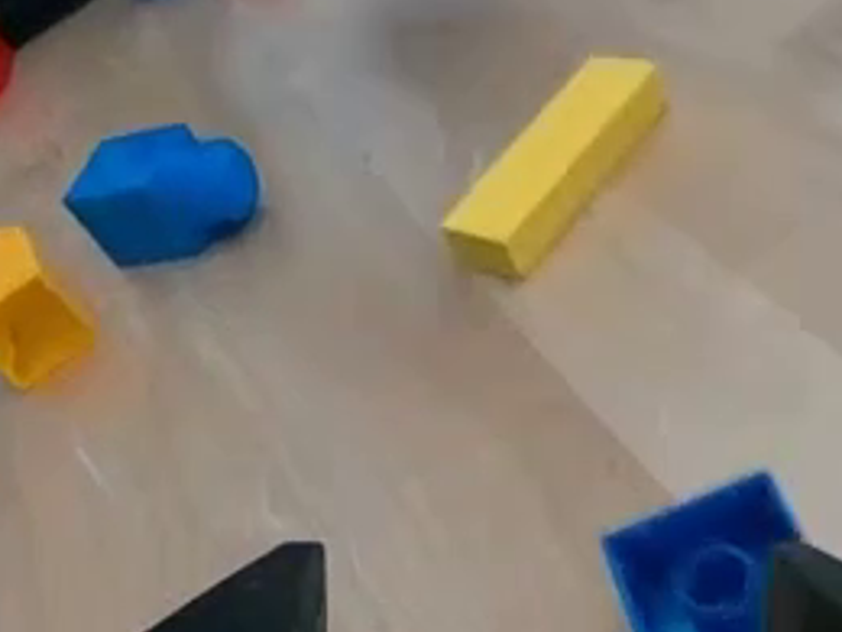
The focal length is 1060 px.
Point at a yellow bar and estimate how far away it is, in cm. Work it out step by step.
Pixel: (555, 163)
Endpoints: (468, 267), (649, 60)
Size in the image = √((649 − 468)² + (267 − 60)²) = 275 px
True size ≈ 7.6 cm
Depth = focal length × true size ÷ size in the image = 1060 × 7.6 ÷ 275 = 29.3 cm
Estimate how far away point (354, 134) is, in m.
0.355
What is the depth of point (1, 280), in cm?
32.8
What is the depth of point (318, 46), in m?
0.411
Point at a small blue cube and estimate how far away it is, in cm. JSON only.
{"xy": [704, 601], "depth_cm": 17.7}
